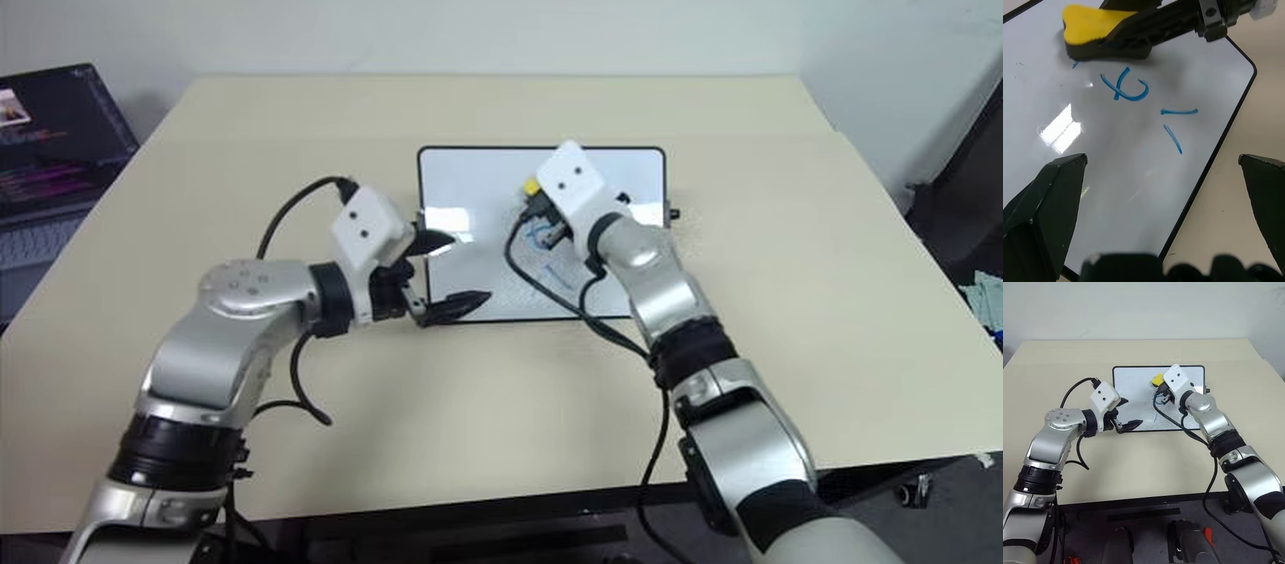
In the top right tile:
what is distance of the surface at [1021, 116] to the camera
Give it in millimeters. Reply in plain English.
The depth is 149 mm.
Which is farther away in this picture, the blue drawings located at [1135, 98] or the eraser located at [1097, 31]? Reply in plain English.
The blue drawings is further away.
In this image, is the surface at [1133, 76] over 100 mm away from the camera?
Yep
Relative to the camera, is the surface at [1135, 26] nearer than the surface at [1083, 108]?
Yep
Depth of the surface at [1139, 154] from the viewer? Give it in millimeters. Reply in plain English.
Depth: 176 mm.
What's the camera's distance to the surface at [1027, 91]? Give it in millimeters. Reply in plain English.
Estimated at 156 mm.
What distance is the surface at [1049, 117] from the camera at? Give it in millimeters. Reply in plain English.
Estimated at 156 mm.
